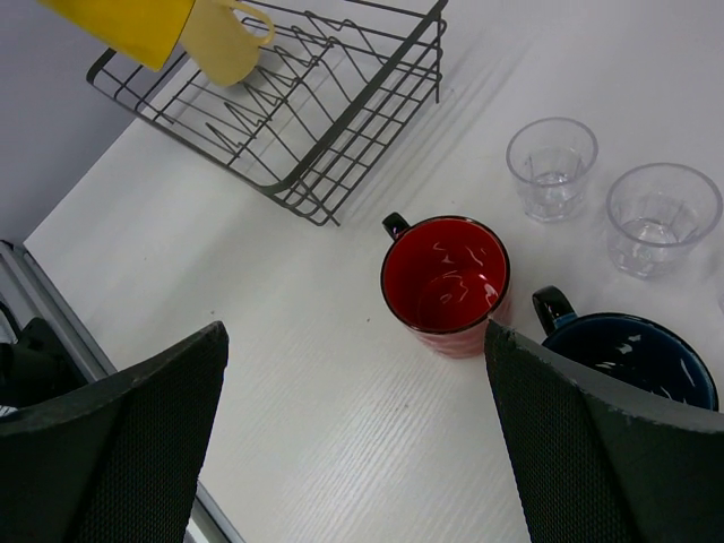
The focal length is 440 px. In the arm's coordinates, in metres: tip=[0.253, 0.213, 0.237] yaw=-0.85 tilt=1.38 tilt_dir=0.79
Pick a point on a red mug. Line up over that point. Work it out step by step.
Red mug: at (446, 266)
Where the gripper would land: (459, 433)
Gap right in the picture ≈ 0.008 m, after correcting for the viewing angle (in raw pixels, the point is left of the landing spot)
Gap up in the picture ≈ 0.125 m
Picture right, in the arm's axes = (cos(yaw), sin(yaw)) = (cos(-0.85), sin(-0.85)) = (0.660, -0.751)
Picture up, in the arm's axes = (-sin(yaw), cos(yaw)) = (0.751, 0.660)
Move = gap right × picture right + gap up × picture up = 0.008 × (0.660, -0.751) + 0.125 × (0.751, 0.660) = (0.099, 0.076) m
Target = tip + move = (0.253, 0.213) + (0.099, 0.076) = (0.352, 0.289) m
Distance to move = √(0.099² + 0.076²) = 0.125 m
Lined up already (within 0.02 m)? 0.125 ≥ 0.02, so no
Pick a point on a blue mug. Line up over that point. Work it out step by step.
Blue mug: at (627, 347)
Where the gripper would land: (459, 433)
Gap right in the picture ≈ 0.114 m
Gap up in the picture ≈ 0.033 m
Picture right, in the arm's axes = (cos(yaw), sin(yaw)) = (cos(-0.85), sin(-0.85)) = (0.660, -0.751)
Picture up, in the arm's axes = (-sin(yaw), cos(yaw)) = (0.751, 0.660)
Move = gap right × picture right + gap up × picture up = 0.114 × (0.660, -0.751) + 0.033 × (0.751, 0.660) = (0.100, -0.064) m
Target = tip + move = (0.253, 0.213) + (0.100, -0.064) = (0.353, 0.149) m
Distance to move = √(0.100² + (-0.064)²) = 0.119 m
Lined up already (within 0.02 m)? 0.119 ≥ 0.02, so no
